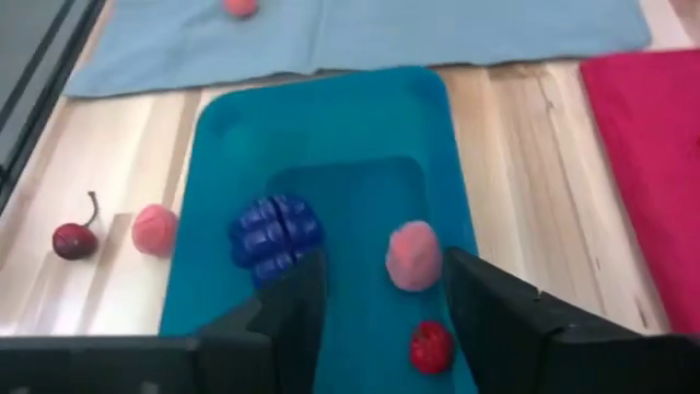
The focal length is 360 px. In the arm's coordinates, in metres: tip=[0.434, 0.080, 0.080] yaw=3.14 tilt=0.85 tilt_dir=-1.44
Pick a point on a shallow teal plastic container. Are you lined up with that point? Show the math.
Shallow teal plastic container: at (341, 140)
Going straight down, the gripper lands at: (395, 311)
Offset right in the picture ≈ -0.026 m
Offset up in the picture ≈ 0.097 m
Picture right, in the arm's axes = (cos(yaw), sin(yaw)) = (cos(3.14), sin(3.14)) = (-1.000, 0.002)
Picture up, in the arm's axes = (-sin(yaw), cos(yaw)) = (-0.002, -1.000)
Move = offset right × picture right + offset up × picture up = -0.026 × (-1.000, 0.002) + 0.097 × (-0.002, -1.000) = (0.026, -0.097) m
New position = tip + move = (0.434, 0.080) + (0.026, -0.097) = (0.460, -0.017) m
Length of the move = √(0.026² + (-0.097)²) = 0.100 m
Lined up (within 0.02 m)? 0.100 ≥ 0.02, so no
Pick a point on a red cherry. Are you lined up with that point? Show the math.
Red cherry: at (73, 240)
Going straight down, the gripper lands at: (395, 311)
Offset right in the picture ≈ -0.200 m
Offset up in the picture ≈ 0.045 m
Picture right, in the arm's axes = (cos(yaw), sin(yaw)) = (cos(3.14), sin(3.14)) = (-1.000, 0.002)
Picture up, in the arm's axes = (-sin(yaw), cos(yaw)) = (-0.002, -1.000)
Move = offset right × picture right + offset up × picture up = -0.200 × (-1.000, 0.002) + 0.045 × (-0.002, -1.000) = (0.200, -0.045) m
New position = tip + move = (0.434, 0.080) + (0.200, -0.045) = (0.634, 0.035) m
Length of the move = √(0.200² + (-0.045)²) = 0.205 m
Lined up (within 0.02 m)? 0.205 ≥ 0.02, so no
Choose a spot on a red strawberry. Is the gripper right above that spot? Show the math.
Red strawberry: at (431, 338)
Going straight down, the gripper lands at: (395, 311)
Offset right in the picture ≈ 0.017 m
Offset up in the picture ≈ -0.015 m
Picture right, in the arm's axes = (cos(yaw), sin(yaw)) = (cos(3.14), sin(3.14)) = (-1.000, 0.002)
Picture up, in the arm's axes = (-sin(yaw), cos(yaw)) = (-0.002, -1.000)
Move = offset right × picture right + offset up × picture up = 0.017 × (-1.000, 0.002) + (-0.015) × (-0.002, -1.000) = (-0.017, 0.015) m
New position = tip + move = (0.434, 0.080) + (-0.017, 0.015) = (0.417, 0.095) m
Length of the move = √((-0.017)² + 0.015²) = 0.023 m
Lined up (within 0.02 m)? 0.023 ≥ 0.02, so no
